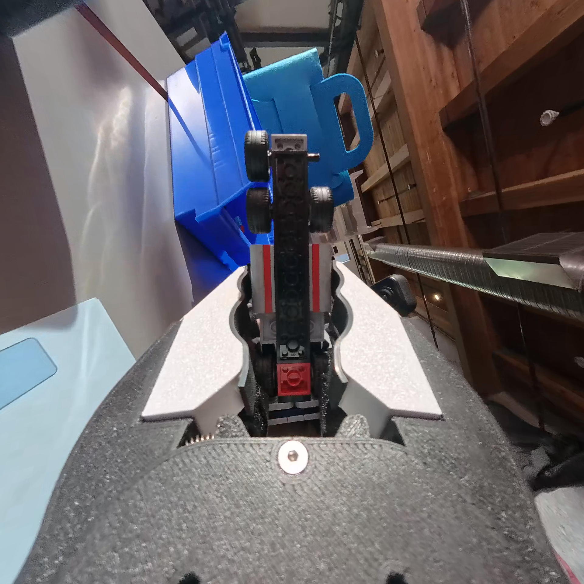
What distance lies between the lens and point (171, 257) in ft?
0.70

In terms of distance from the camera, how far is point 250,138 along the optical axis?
0.352 feet

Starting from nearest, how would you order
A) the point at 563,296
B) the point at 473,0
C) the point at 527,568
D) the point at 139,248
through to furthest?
the point at 527,568, the point at 139,248, the point at 563,296, the point at 473,0

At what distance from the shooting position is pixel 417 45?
10.391 feet

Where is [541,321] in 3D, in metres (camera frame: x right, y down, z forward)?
(3.086, 0.362, 3.026)

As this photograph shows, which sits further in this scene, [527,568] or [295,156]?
[295,156]

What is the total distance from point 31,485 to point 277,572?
10.0 centimetres

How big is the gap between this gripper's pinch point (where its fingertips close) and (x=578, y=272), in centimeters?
230.6

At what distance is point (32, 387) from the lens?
0.09 meters

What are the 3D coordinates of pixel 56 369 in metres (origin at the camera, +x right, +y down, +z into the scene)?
(-0.098, 0.032, 0.101)

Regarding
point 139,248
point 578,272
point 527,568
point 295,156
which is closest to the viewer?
point 527,568

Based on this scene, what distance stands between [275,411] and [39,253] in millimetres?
130

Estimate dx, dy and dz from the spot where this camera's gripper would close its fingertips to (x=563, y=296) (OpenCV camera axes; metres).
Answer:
(1.921, 0.045, 1.580)

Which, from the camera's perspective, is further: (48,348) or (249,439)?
(48,348)

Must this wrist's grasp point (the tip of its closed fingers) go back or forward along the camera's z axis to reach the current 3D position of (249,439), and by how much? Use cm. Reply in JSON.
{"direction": "back", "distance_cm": 9.9}

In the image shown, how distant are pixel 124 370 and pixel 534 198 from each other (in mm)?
3486

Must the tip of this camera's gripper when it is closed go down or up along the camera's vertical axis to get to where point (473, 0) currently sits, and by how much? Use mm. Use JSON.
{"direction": "up", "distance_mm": 3131}

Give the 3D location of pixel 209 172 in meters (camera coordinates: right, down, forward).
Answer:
(-0.082, -0.119, 0.243)

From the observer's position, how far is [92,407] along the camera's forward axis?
0.361 feet

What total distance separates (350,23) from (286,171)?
22.442ft

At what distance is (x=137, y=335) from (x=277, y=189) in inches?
4.73

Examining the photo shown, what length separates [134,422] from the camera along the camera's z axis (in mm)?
60

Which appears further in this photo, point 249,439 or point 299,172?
point 299,172

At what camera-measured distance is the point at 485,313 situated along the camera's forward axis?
12.949ft

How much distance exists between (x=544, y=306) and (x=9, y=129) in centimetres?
278.2

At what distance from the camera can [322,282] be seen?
0.12m

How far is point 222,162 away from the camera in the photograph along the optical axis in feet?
0.79
